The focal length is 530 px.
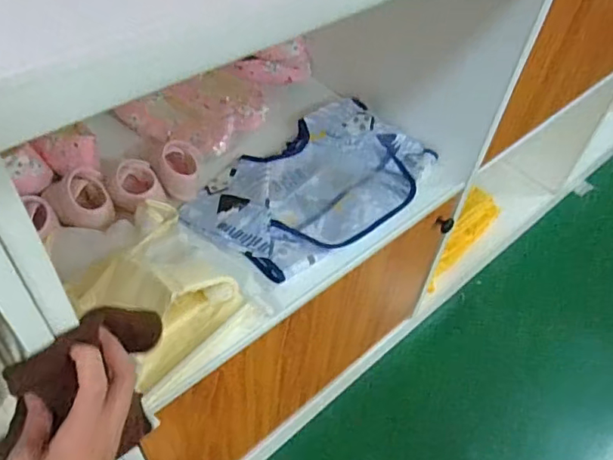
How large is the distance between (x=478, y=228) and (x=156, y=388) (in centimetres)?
88.2

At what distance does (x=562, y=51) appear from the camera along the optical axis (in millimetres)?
763

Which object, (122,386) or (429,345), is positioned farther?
(429,345)

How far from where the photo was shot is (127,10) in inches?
32.56

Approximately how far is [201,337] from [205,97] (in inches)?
16.83

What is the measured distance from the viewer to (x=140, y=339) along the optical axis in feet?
1.50

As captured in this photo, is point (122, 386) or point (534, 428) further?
point (534, 428)

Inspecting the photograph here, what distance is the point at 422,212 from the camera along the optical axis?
0.77m

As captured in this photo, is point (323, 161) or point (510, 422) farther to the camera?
point (510, 422)

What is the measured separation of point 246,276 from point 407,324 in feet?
1.69

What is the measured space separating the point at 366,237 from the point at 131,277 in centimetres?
30.4

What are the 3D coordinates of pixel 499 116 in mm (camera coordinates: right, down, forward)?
(257, -151, 710)

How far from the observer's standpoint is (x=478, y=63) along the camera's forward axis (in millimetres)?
710

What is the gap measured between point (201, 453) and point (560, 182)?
1.05 m

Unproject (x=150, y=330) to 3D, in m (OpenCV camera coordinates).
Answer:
(-0.137, 0.088, 0.464)

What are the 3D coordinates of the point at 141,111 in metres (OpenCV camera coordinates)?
(-0.253, -0.181, 0.809)

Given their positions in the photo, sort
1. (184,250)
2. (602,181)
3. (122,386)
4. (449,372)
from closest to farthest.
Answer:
1. (122,386)
2. (184,250)
3. (449,372)
4. (602,181)

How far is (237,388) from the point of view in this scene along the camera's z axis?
2.195 feet

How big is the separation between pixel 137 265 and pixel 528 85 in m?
0.58

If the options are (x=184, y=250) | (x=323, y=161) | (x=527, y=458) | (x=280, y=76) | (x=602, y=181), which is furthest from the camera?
(x=602, y=181)

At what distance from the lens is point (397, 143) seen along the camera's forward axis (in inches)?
32.19

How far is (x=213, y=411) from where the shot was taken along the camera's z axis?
656 millimetres

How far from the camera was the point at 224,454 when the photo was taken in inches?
31.17
